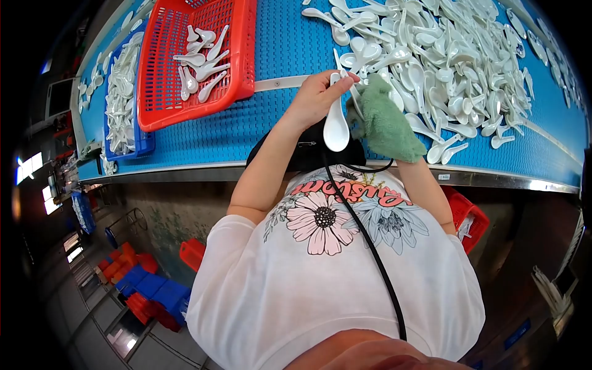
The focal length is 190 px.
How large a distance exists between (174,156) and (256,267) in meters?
0.596

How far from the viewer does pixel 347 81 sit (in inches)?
9.30

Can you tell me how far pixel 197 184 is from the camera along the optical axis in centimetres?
168.1

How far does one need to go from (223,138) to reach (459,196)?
1.232 meters

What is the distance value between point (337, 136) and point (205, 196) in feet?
5.982

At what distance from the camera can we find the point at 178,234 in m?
1.790

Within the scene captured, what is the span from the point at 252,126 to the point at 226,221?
0.302m

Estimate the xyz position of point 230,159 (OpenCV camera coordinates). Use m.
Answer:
(-0.231, -0.095, 0.522)

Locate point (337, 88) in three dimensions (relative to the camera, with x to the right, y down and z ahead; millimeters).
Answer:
(40, -146, 239)

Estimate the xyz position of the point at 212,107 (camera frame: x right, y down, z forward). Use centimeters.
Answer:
(-18.3, -15.9, 30.3)

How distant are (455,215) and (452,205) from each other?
6.1 centimetres

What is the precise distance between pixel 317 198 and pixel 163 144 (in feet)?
2.141

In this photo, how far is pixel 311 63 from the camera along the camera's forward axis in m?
0.402

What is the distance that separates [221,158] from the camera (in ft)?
1.726

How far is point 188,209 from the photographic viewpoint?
1741 millimetres

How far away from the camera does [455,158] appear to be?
423 millimetres

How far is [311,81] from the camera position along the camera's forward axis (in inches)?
9.49

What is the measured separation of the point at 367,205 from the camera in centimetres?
25.3
